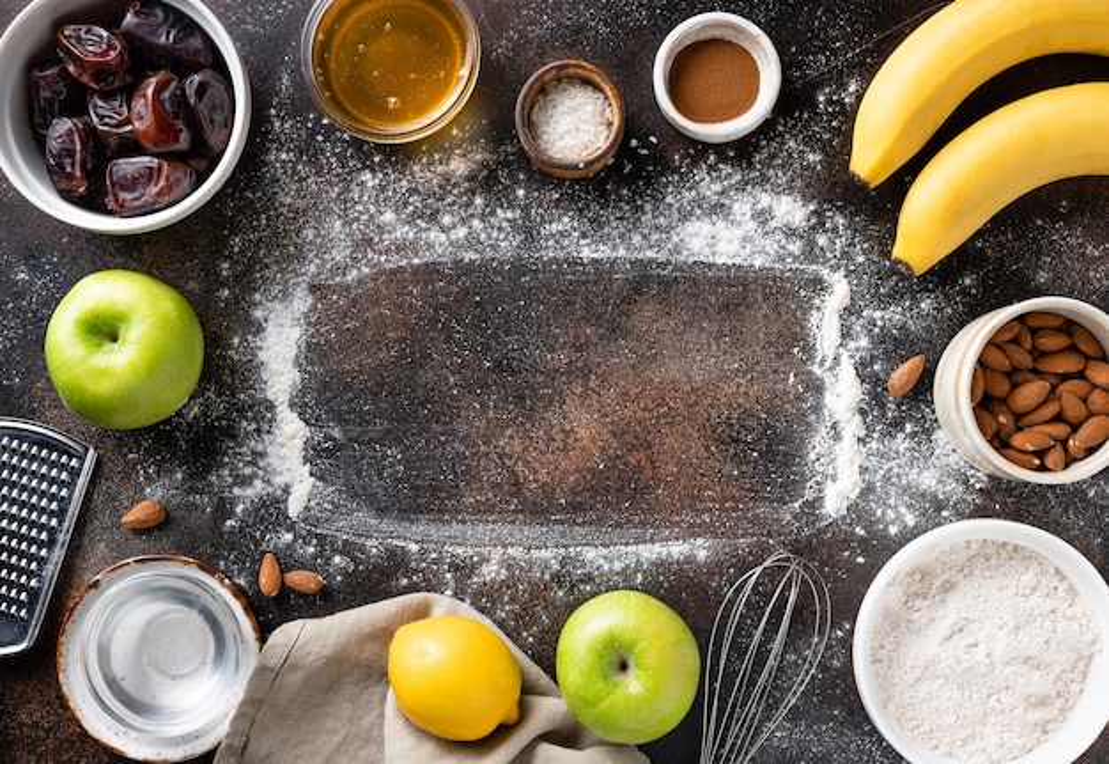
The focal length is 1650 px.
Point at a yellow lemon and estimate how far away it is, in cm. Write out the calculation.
Position in the image: (454, 678)
Edge pixels: (394, 637), (518, 718)
Size in pixels = √((518 − 394)² + (718 − 637)²) = 148 px
Real size ≈ 7.0 cm
Depth = focal length × real size / size in pixels = 1650 × 7.0 / 148 = 78.0 cm
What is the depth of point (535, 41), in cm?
84.8
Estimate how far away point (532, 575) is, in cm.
84.2
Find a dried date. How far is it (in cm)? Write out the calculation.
Position in the image: (147, 185)
Edge pixels: (107, 190), (195, 176)
Size in pixels = √((195 − 107)² + (190 − 176)²) = 89 px
Real size ≈ 4.4 cm
Depth = focal length × real size / size in pixels = 1650 × 4.4 / 89 = 81.6 cm
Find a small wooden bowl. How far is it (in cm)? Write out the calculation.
Position in the image: (527, 119)
Edge pixels: (564, 61), (573, 178)
Size in pixels = √((573 − 564)² + (178 − 61)²) = 117 px
Real size ≈ 5.8 cm
Depth = focal length × real size / size in pixels = 1650 × 5.8 / 117 = 81.8 cm
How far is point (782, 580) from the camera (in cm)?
83.9
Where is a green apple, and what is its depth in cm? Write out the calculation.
Position in the image: (124, 350)
Edge pixels: (68, 293), (183, 405)
Size in pixels = √((183 − 68)² + (405 − 293)²) = 161 px
Real size ≈ 7.7 cm
Depth = focal length × real size / size in pixels = 1650 × 7.7 / 161 = 78.9 cm
